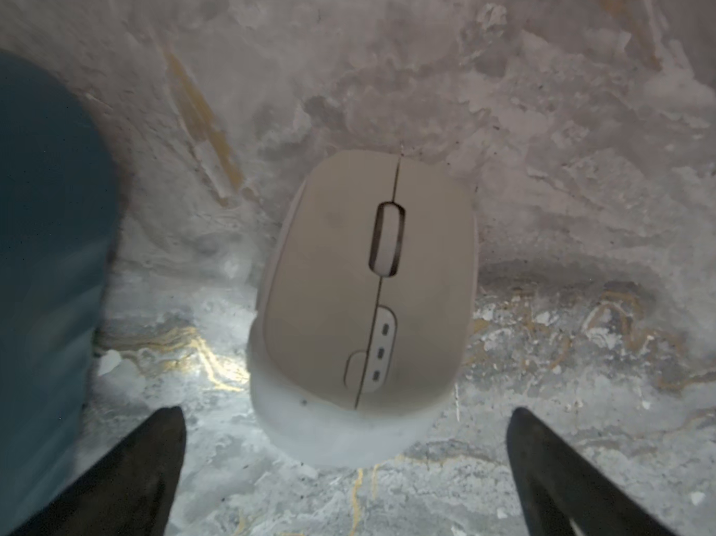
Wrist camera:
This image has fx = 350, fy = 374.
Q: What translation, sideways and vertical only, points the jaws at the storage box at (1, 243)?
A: 73 millimeters to the left, then 52 millimeters up.
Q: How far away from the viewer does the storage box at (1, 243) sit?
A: 74 millimeters.
